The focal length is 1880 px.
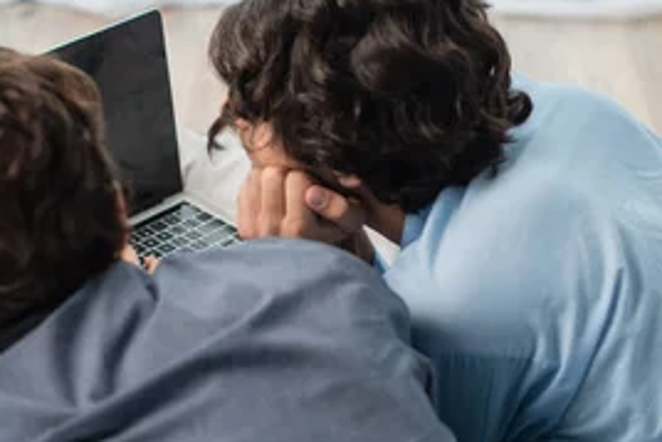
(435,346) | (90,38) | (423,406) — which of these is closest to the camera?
(423,406)

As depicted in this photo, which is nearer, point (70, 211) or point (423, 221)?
point (70, 211)

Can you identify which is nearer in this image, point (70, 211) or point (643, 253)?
point (70, 211)

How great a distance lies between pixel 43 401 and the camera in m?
1.32

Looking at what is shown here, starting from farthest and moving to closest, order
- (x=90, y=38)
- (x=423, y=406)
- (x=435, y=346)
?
(x=90, y=38) → (x=435, y=346) → (x=423, y=406)

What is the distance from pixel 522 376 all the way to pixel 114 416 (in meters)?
0.50

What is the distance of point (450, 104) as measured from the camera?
1.71m

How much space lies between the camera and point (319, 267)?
4.63 ft

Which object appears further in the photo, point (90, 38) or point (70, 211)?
point (90, 38)

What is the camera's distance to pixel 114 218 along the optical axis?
143 centimetres

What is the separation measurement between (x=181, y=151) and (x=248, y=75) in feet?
2.17

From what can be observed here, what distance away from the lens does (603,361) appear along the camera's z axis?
1.69 metres

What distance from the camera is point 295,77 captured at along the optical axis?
5.62ft

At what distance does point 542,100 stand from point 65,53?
0.54 meters

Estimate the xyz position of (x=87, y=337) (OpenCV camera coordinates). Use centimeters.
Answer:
(-18, 8, 136)

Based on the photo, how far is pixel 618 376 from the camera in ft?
5.54

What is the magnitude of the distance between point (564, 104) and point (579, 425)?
311 millimetres

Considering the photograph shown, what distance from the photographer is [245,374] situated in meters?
1.33

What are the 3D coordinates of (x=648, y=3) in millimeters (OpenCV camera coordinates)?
(650, -445, 3877)

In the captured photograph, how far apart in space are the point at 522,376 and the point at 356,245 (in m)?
0.24

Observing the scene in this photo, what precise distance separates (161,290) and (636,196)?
0.53 metres

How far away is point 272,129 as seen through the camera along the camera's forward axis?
1.75 metres

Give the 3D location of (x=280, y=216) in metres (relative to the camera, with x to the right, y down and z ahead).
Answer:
(-0.05, 0.00, 1.75)
